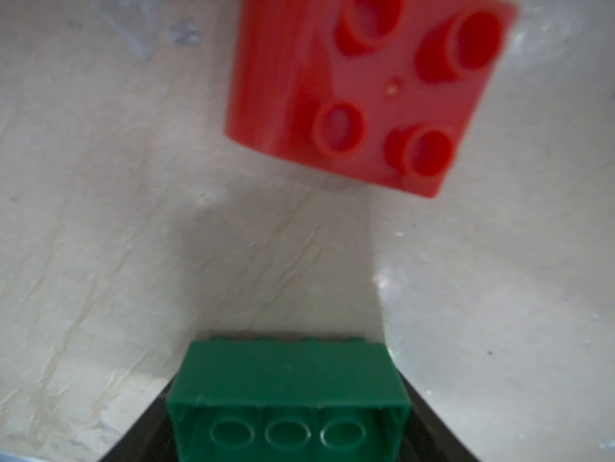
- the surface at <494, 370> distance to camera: 0.103 m
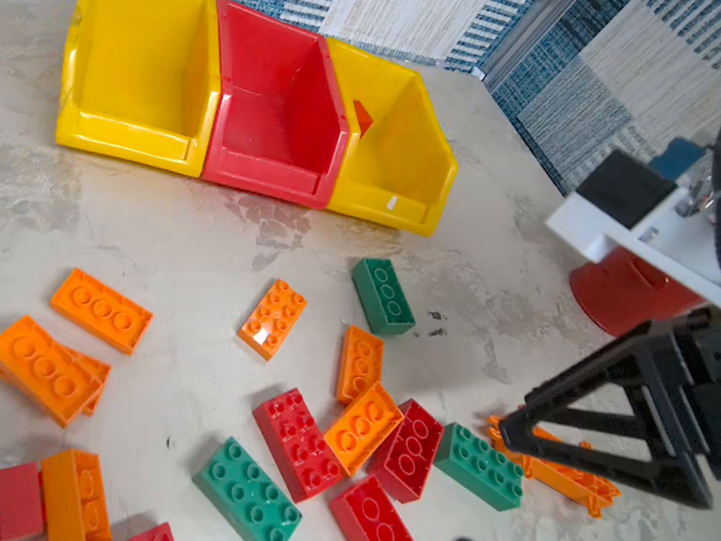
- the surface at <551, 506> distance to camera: 0.448 m
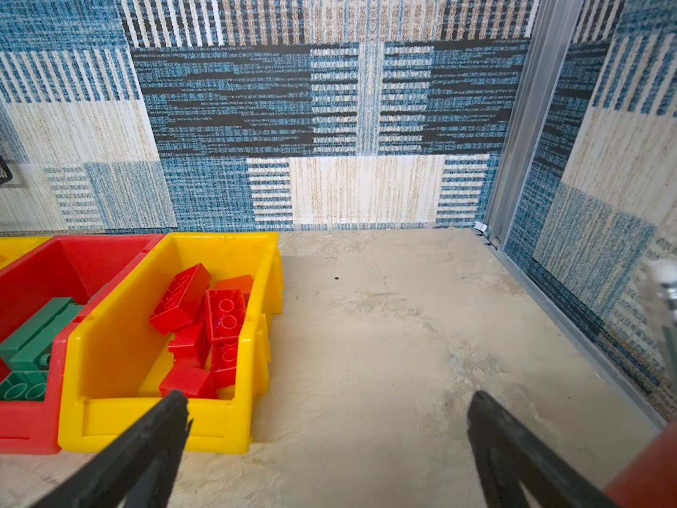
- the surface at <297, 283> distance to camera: 0.362 m
